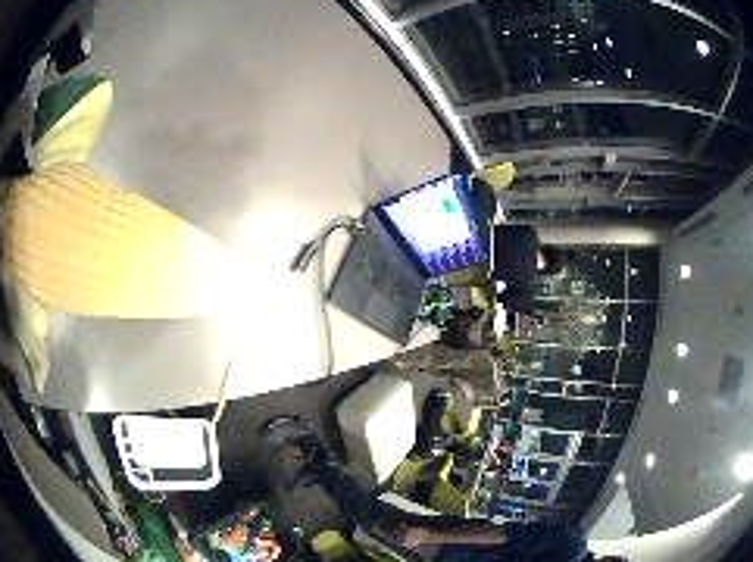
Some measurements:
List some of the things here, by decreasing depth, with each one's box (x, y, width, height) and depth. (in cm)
green chair: [391, 456, 46, 40], 194.4 cm
white chair: [337, 375, 79, 106], 116.6 cm
open laptop: [328, 175, 163, 168], 64.7 cm

